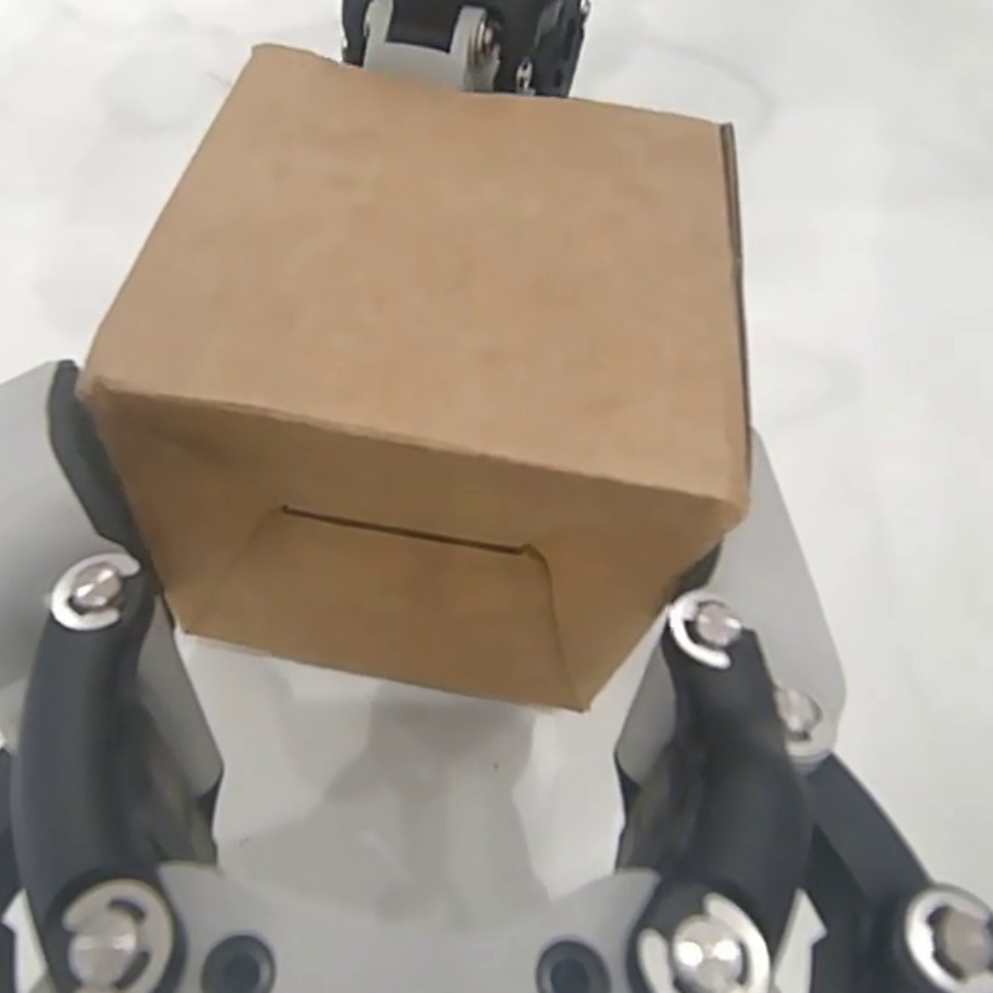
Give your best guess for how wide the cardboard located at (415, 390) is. Approx. 0.080 metres.
